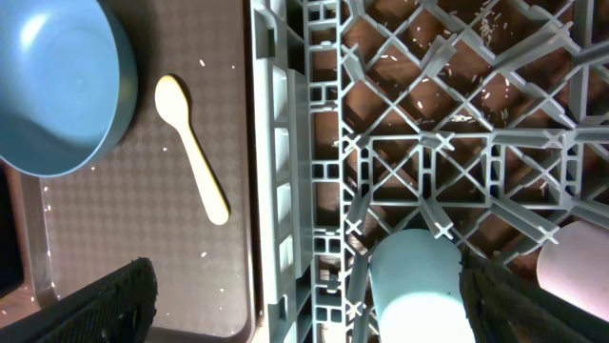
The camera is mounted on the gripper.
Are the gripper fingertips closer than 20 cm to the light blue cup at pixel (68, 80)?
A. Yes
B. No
B
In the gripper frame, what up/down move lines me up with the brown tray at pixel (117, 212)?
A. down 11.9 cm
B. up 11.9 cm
A
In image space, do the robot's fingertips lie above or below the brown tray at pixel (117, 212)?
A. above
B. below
B
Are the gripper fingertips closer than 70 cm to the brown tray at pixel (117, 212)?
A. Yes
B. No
A
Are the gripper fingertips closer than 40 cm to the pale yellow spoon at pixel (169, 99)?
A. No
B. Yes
B
